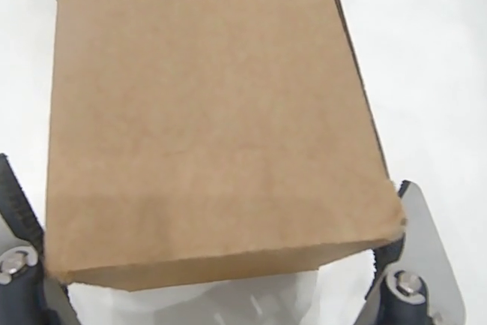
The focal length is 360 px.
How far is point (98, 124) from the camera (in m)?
0.087
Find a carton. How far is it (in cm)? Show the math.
Pixel: (209, 126)
Edge pixels: (49, 129), (366, 94)
Apparent span = sqrt((366 - 49)^2 + (129 - 94)^2) = 319 px
True span: about 8.1 cm
Distance from the camera = focal length * true span / apparent span = 360 * 8.1 / 319 = 9.1 cm
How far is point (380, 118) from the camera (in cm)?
18.1
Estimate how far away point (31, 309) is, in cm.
7.1
